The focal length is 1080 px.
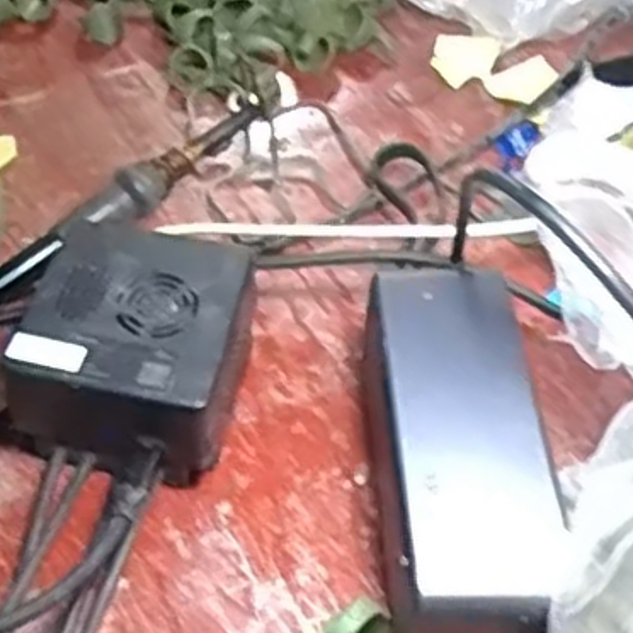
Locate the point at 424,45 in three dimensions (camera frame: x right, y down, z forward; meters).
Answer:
(0.058, -0.146, 0.579)

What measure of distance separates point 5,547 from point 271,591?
93mm

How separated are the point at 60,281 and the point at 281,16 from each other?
0.236m

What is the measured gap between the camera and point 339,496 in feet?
1.300

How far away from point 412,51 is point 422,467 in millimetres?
300

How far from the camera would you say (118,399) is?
1.169 ft

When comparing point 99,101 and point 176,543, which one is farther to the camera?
point 99,101

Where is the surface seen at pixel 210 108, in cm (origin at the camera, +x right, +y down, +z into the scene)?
(-5.4, -10.7, 54.6)

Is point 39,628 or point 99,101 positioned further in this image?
point 99,101

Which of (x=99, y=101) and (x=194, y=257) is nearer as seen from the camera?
(x=194, y=257)

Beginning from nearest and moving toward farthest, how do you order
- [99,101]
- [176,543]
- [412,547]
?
1. [412,547]
2. [176,543]
3. [99,101]

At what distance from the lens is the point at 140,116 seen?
0.542 m

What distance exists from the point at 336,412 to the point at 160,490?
0.249 feet

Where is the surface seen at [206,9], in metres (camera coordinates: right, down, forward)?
(-0.059, -0.165, 0.567)

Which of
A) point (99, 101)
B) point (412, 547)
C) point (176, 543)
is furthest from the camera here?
point (99, 101)

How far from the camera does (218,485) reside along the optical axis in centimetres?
39.7

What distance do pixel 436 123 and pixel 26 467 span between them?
0.891 feet

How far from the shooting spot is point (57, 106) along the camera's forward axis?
0.547 meters

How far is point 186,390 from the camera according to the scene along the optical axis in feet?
1.177

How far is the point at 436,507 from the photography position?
33.3 centimetres

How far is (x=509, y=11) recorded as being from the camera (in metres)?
0.541

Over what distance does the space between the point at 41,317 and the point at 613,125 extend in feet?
0.699

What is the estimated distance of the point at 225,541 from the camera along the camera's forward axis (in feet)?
1.252
